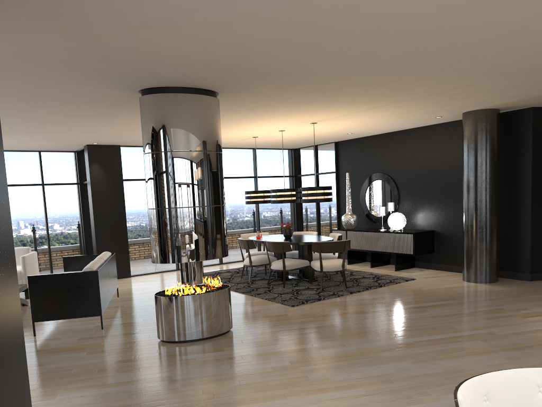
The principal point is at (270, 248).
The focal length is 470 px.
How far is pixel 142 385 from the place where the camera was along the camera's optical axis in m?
4.02

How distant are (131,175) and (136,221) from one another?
3.15ft

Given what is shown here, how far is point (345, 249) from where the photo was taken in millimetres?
7484

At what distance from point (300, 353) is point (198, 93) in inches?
115

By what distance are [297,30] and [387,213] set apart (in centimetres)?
684

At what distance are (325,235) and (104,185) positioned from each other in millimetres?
5219

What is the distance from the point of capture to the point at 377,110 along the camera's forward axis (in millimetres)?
6889

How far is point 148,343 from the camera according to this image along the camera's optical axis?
5.22 m

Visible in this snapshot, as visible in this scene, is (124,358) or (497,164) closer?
(124,358)

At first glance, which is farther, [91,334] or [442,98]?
[442,98]

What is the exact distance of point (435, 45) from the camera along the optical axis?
152 inches

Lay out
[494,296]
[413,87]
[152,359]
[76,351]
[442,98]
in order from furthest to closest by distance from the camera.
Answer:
[494,296], [442,98], [413,87], [76,351], [152,359]

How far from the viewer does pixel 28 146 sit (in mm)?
9054

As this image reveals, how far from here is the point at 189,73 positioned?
4366 mm

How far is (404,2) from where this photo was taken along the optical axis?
2956mm

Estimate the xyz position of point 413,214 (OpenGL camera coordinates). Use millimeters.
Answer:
(2829, 673, -9266)

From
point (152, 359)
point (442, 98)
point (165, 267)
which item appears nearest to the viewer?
point (152, 359)

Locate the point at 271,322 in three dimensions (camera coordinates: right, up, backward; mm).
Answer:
(10, -923, -5822)

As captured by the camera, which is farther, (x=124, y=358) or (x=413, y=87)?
(x=413, y=87)

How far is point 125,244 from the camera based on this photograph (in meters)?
9.72

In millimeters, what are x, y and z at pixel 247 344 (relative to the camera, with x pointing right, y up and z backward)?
(-246, -1029, -4991)

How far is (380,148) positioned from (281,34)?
22.1 feet

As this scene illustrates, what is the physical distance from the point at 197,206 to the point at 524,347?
356 centimetres
